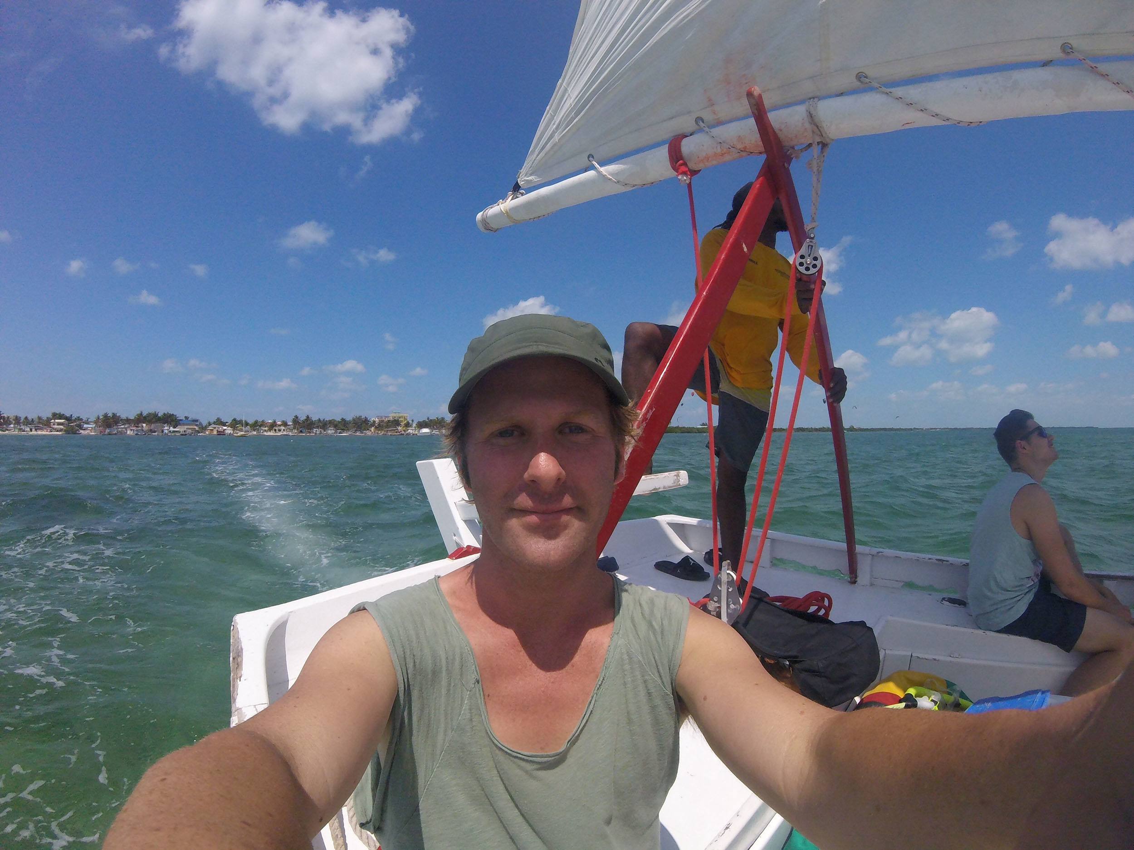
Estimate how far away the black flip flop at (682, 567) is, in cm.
381.1
